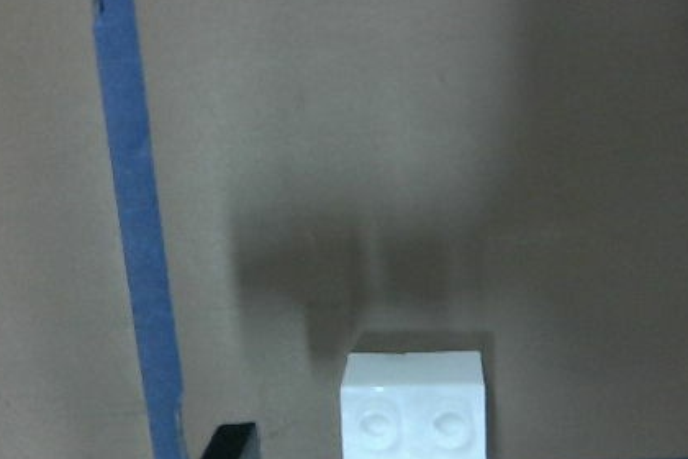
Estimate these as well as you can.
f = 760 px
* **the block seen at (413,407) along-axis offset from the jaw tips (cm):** 0.9
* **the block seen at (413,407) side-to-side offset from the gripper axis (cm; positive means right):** -1.5
